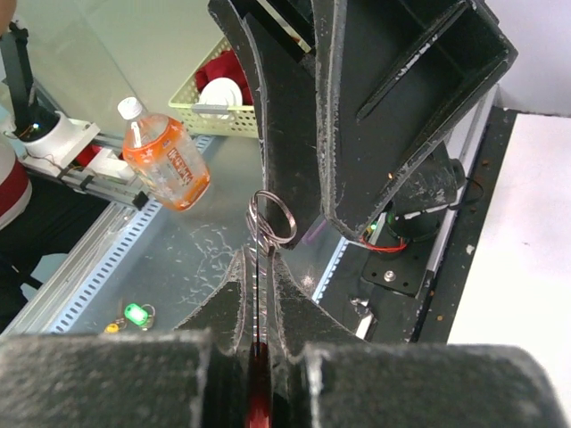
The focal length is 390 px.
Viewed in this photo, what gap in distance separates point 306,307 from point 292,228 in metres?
0.064

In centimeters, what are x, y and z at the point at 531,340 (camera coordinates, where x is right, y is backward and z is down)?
(26.0, -41.8, 13.4)

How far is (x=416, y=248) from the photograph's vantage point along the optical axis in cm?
50.1

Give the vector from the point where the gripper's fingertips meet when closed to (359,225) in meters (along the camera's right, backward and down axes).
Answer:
(0.031, 0.034, -0.014)

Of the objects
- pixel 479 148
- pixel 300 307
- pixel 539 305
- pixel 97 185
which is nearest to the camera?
pixel 300 307

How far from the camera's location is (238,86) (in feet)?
2.467

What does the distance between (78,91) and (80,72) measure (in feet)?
0.395

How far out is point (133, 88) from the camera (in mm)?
1512

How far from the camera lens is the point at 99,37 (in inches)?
54.96

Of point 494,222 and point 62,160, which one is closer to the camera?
point 494,222

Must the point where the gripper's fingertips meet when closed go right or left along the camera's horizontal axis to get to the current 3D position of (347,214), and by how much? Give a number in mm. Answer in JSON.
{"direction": "right", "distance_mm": 27}

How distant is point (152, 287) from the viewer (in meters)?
0.582

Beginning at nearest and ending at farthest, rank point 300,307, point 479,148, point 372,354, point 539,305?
point 372,354
point 300,307
point 539,305
point 479,148

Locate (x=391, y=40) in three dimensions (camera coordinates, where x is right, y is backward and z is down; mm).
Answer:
(34, -125, -56)

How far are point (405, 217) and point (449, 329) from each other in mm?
138

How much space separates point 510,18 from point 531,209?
0.280 m

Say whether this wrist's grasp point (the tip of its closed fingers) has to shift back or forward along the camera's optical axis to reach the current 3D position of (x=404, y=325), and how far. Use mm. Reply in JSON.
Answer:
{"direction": "forward", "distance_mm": 306}

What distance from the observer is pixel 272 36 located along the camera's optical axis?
0.167 meters

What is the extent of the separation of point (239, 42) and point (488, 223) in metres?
0.450

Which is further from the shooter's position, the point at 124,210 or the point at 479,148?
the point at 124,210

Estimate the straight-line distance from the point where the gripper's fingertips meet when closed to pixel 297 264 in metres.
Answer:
0.397

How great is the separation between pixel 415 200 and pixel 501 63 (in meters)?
0.302

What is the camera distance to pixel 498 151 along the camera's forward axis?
578 millimetres

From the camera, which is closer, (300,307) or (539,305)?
(300,307)

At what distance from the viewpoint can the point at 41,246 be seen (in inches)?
34.27

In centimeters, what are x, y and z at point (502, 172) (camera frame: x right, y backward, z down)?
(30.2, -54.9, -5.8)

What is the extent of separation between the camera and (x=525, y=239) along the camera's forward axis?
0.484m
